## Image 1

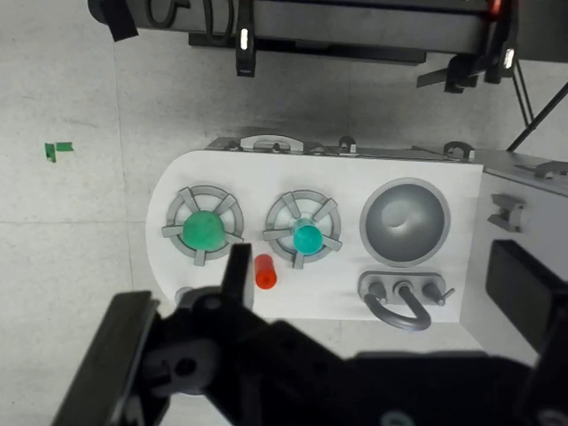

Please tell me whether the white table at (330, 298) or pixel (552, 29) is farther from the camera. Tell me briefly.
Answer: The white table at (330, 298), I'd say.
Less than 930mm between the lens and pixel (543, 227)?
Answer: yes
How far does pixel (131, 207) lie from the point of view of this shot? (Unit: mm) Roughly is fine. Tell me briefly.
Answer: Close to 1214mm.
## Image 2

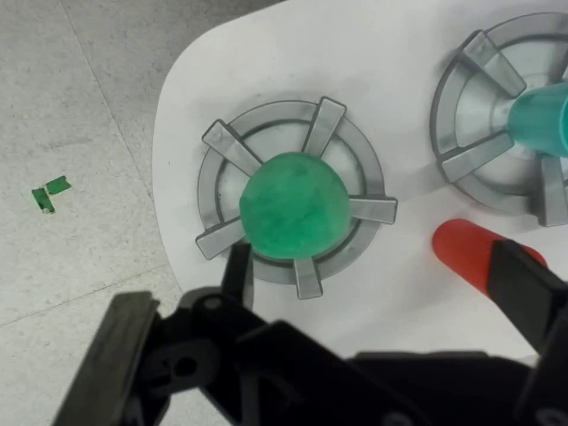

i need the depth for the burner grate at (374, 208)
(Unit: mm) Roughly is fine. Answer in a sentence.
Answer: The camera is 285mm from the burner grate at (374, 208).
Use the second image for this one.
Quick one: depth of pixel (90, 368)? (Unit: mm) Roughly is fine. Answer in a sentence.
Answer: The camera is 91mm from pixel (90, 368).
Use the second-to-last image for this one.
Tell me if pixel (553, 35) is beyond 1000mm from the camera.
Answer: no
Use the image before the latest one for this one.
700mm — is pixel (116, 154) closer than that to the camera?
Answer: no
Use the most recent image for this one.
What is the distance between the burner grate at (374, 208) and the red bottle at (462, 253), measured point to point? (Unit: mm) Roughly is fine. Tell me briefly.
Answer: About 61mm apart.
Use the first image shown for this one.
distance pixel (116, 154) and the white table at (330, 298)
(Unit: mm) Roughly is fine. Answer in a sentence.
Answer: It's about 733mm.
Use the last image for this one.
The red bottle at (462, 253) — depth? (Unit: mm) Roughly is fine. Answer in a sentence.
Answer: The depth is 261mm.
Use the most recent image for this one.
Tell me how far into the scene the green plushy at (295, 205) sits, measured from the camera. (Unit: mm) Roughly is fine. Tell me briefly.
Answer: Depth: 269mm.
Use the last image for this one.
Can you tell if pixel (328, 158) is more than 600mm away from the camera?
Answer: no
